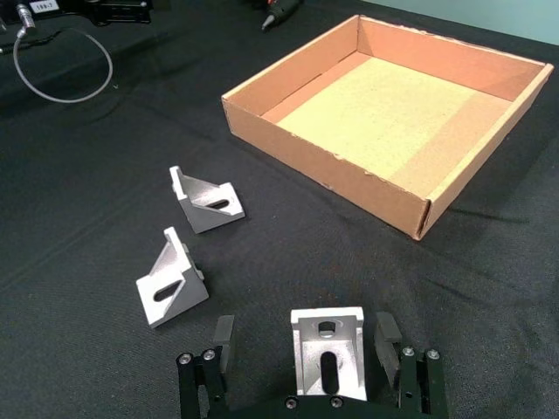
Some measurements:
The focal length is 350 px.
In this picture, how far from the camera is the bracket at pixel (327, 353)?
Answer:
~17.9 centimetres.
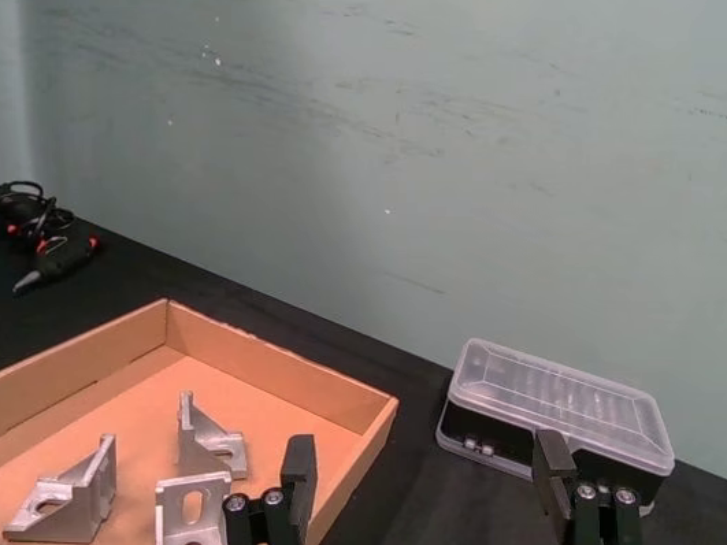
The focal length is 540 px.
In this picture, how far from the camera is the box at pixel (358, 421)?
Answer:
~38.1 centimetres.
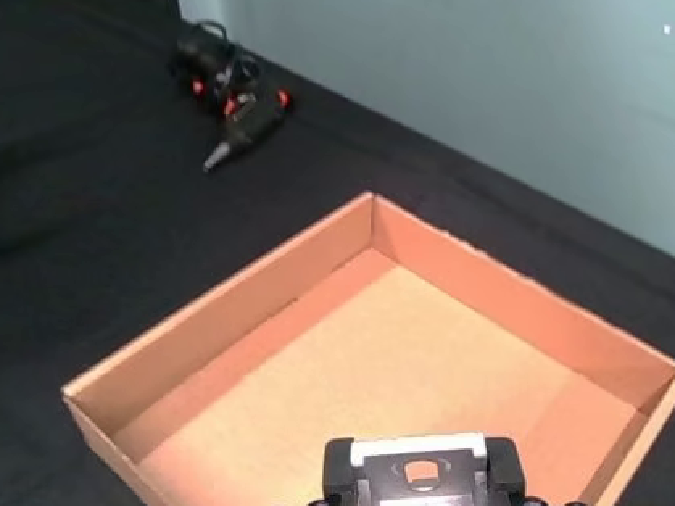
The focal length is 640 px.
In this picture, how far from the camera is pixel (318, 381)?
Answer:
~32.7 centimetres.
